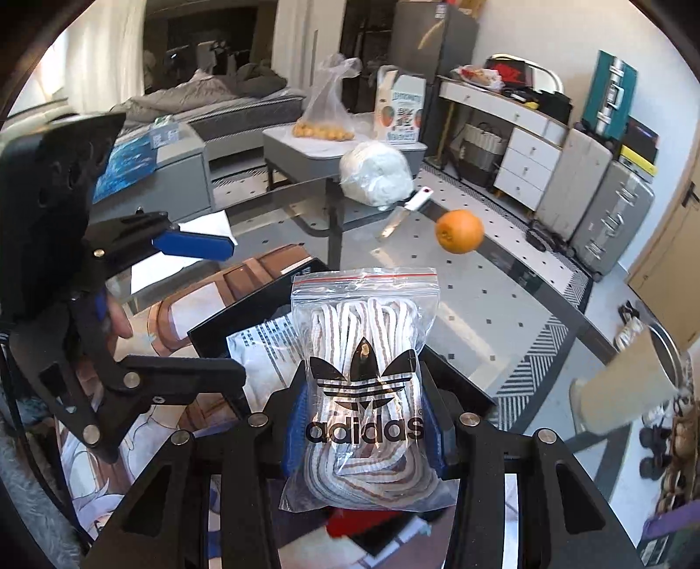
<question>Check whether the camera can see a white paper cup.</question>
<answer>no</answer>
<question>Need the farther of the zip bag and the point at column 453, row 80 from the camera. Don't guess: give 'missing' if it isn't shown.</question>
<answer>the point at column 453, row 80</answer>
